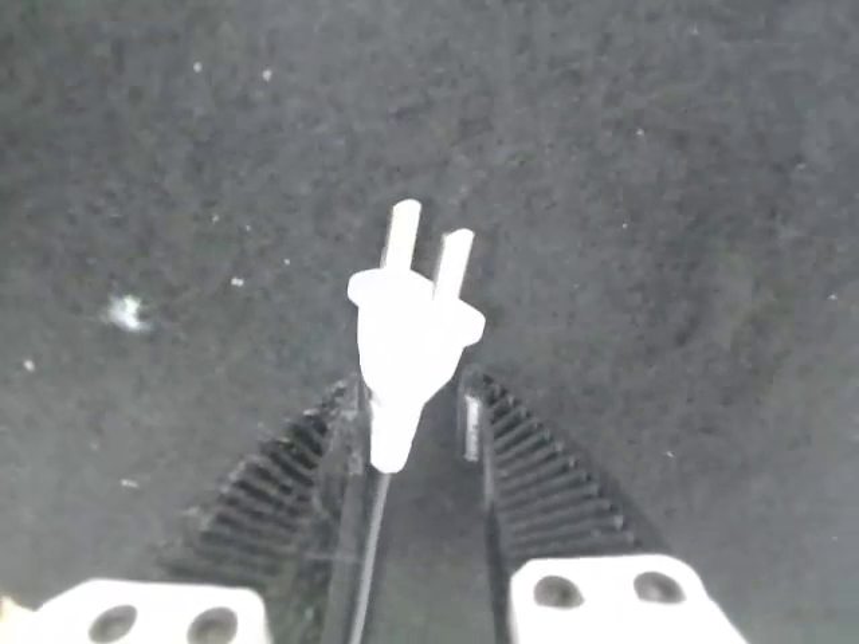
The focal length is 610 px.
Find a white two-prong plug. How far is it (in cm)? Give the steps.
Position in the image: (408, 330)
Edge pixels: (357, 342), (483, 324)
Apparent size = √((483 - 357)² + (342 - 324)²) = 127 px
Actual size ≈ 2.4 cm
Depth = focal length · actual size / apparent size = 610 · 2.4 / 127 = 11.5 cm
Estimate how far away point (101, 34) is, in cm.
9.6
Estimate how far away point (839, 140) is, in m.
0.116
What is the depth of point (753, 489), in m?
0.145
